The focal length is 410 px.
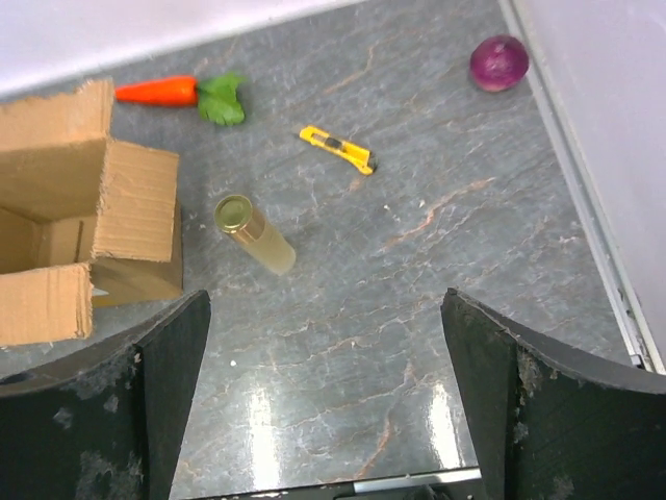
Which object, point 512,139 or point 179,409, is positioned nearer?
point 179,409

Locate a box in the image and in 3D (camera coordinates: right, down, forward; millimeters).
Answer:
[137,203], at (-209, -51, 439)

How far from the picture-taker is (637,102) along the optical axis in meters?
0.429

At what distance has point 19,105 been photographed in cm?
48.5

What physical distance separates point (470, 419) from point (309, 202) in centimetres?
47.4

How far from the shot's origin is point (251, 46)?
26.96 inches

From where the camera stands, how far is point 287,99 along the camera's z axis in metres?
0.637

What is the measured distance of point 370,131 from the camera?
1.947ft

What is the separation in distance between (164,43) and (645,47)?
0.708 meters

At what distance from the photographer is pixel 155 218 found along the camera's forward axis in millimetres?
442

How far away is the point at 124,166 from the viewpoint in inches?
17.48

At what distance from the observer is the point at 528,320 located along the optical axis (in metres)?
0.478

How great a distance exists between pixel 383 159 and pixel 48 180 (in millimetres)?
448

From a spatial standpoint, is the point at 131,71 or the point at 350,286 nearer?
the point at 350,286

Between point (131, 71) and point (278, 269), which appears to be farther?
point (131, 71)

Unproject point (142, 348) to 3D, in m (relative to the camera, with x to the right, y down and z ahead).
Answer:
(-0.044, 0.023, 0.095)

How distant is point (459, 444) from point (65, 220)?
649 mm

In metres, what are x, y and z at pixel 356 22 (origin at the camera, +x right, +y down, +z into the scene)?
(0.041, -0.373, 0.660)
